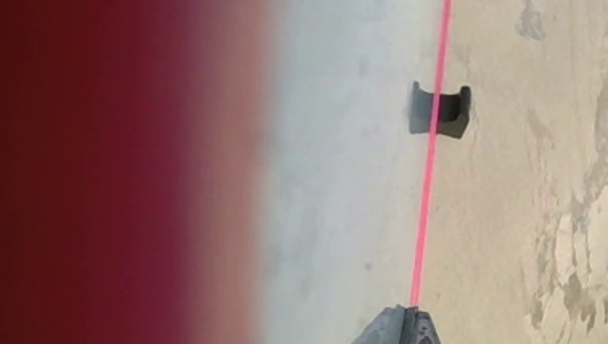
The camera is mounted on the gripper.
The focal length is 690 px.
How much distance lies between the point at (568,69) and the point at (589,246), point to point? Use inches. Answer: 4.6 inches
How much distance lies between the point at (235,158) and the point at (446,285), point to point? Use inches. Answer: 7.2 inches
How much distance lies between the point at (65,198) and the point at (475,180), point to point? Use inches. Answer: 9.5 inches
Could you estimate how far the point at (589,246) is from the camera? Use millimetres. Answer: 430 millimetres
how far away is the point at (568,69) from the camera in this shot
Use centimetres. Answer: 42.5 centimetres
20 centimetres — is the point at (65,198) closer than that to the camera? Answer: yes
